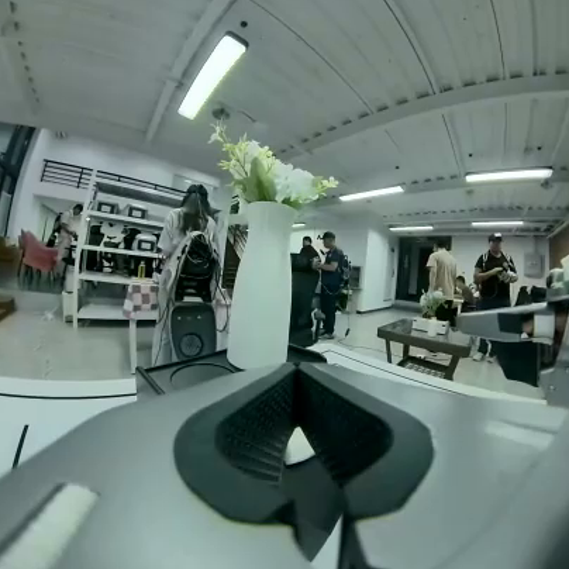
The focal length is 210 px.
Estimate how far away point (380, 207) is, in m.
5.033
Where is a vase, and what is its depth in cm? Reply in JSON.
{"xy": [261, 285], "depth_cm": 27.7}
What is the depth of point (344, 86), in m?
1.792
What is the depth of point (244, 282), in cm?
28.0
